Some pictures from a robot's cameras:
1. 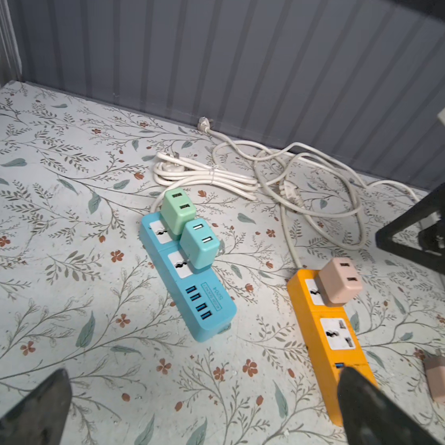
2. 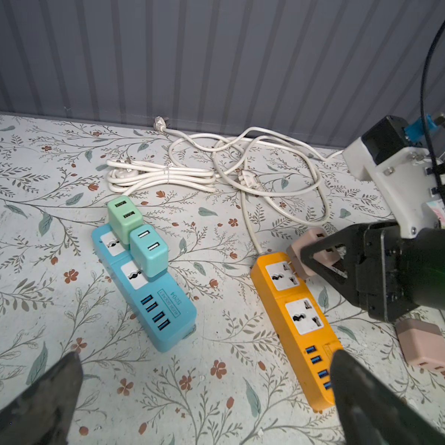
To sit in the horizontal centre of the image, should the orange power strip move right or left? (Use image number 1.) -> Left.
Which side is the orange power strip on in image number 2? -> Right.
